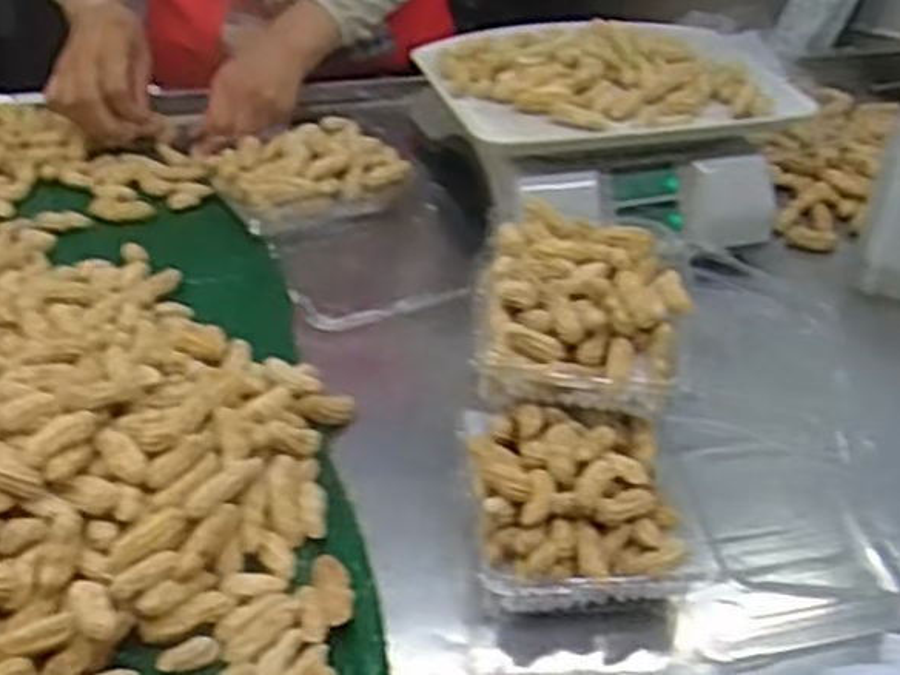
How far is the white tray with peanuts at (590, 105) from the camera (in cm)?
91.6
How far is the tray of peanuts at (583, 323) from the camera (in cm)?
67.7
